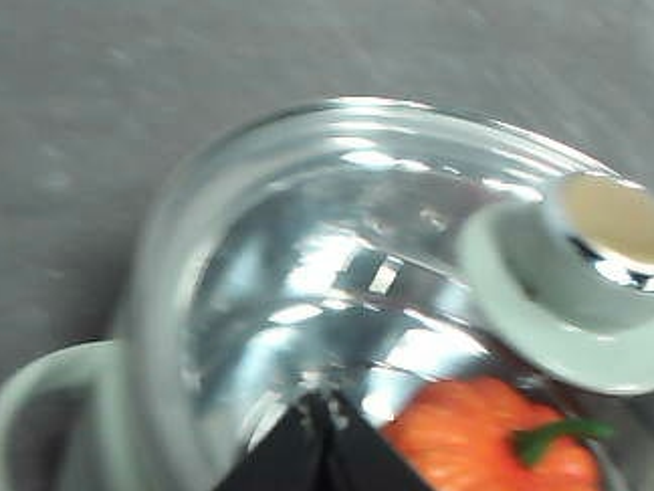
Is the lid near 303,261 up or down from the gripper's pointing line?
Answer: down
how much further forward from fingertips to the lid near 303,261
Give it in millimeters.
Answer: 206mm
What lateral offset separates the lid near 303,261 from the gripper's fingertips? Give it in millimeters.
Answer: left: 7mm
